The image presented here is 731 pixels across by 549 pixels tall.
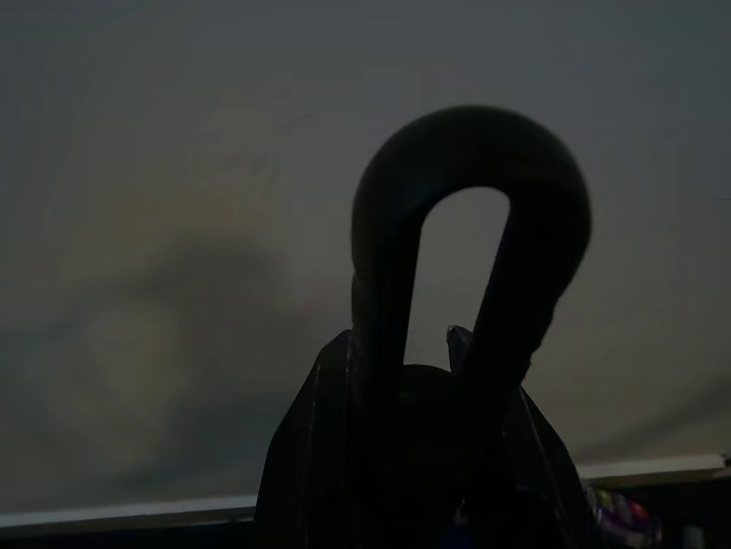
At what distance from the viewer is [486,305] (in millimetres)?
64

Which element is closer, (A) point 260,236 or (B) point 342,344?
(B) point 342,344

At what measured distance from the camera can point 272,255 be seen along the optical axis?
10.53 inches

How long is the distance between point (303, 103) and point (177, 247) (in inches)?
4.31

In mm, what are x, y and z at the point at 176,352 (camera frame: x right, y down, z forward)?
(-132, 54, 318)

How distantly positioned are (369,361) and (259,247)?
0.207m

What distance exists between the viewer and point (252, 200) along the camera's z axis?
24.2 cm

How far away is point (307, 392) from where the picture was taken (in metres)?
0.075

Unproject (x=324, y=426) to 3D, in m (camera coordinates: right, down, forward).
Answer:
(-0.007, 0.023, 0.069)

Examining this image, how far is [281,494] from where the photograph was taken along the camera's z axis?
64mm

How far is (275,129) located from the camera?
0.216m

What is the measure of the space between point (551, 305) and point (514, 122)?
2.4cm

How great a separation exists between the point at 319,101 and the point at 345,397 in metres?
0.168

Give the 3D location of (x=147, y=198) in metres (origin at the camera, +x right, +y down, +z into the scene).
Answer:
(-0.112, -0.038, 0.234)

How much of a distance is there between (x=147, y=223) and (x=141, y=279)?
42mm

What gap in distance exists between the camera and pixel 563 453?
70 millimetres

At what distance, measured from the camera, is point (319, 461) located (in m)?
0.065

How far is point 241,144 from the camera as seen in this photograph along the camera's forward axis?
219 mm

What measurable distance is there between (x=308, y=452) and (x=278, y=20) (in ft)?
0.582
